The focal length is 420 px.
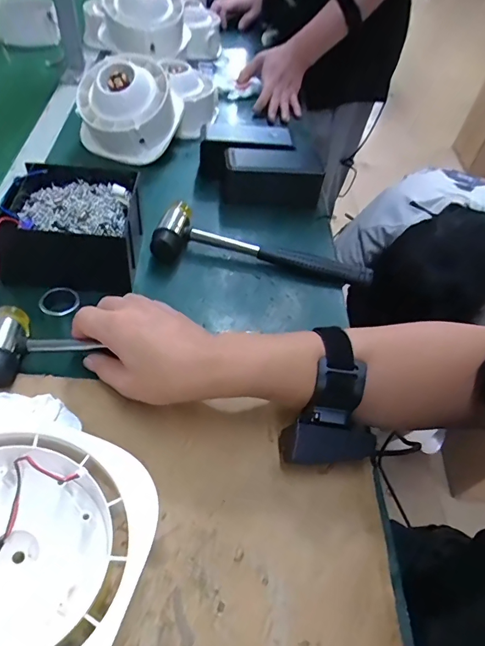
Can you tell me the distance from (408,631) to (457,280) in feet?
1.82

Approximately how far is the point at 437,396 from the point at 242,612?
0.21m

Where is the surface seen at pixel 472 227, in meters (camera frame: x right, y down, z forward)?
(0.328, -0.130, 0.644)

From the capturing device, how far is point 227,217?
576mm

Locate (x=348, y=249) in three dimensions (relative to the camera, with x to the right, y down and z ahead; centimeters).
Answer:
(22.6, -14.9, 94.9)

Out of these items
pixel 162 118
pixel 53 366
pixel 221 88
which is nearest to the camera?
pixel 53 366

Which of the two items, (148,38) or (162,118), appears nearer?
(162,118)

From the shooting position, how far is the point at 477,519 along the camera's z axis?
3.504ft

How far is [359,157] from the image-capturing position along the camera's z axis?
201.1cm

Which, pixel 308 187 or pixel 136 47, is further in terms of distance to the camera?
pixel 136 47

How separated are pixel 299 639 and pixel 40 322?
1.225ft

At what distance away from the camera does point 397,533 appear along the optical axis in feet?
1.51

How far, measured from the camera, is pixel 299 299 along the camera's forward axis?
48.8 cm

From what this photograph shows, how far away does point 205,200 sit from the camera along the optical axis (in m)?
0.60

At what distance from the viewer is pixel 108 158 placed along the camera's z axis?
65.6 cm

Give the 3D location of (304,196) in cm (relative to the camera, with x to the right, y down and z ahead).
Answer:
(8.1, -16.0, 59.1)

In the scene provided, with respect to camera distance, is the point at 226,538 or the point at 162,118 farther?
the point at 162,118

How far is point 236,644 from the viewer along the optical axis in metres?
0.24

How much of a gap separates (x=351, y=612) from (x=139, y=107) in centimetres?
63.8

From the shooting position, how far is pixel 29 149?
2.122ft

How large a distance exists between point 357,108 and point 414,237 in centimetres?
37.8

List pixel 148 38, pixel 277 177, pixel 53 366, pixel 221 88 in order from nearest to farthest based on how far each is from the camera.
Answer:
pixel 53 366 → pixel 277 177 → pixel 148 38 → pixel 221 88

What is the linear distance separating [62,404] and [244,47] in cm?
105.8
